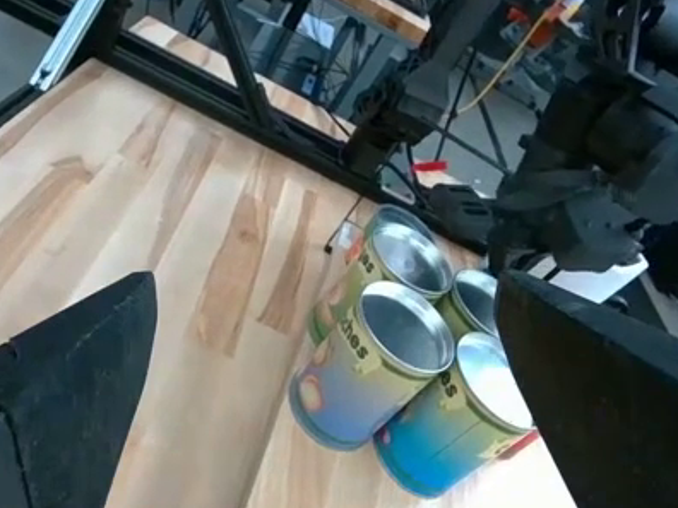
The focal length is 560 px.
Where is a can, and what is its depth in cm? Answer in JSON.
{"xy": [377, 361], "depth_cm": 33.1}
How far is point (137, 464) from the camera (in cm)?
34.1
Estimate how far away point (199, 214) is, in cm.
54.6
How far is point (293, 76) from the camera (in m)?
2.709
